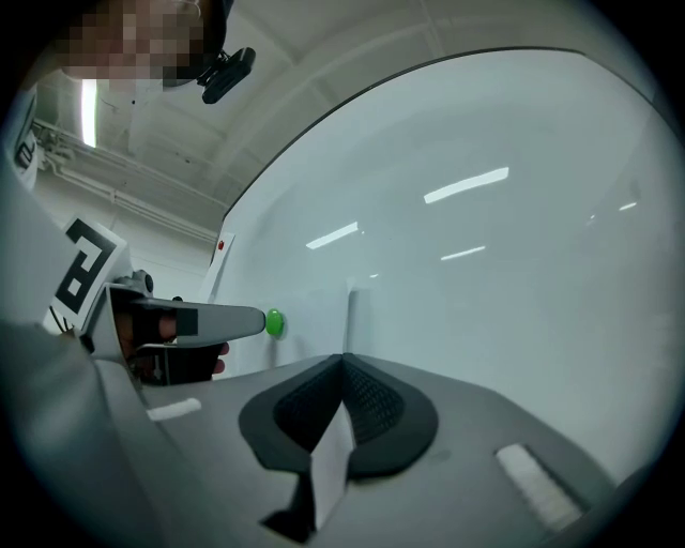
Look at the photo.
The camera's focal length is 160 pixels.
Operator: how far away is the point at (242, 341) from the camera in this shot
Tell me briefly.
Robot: It's about 208mm away.
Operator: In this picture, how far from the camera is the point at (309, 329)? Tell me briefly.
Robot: I'd estimate 139mm.
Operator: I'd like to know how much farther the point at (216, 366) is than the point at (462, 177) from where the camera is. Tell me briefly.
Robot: Approximately 34mm.
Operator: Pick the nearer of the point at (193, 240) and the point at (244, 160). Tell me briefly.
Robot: That would be the point at (244, 160).
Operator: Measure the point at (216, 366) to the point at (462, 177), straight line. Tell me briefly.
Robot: I get 280mm.
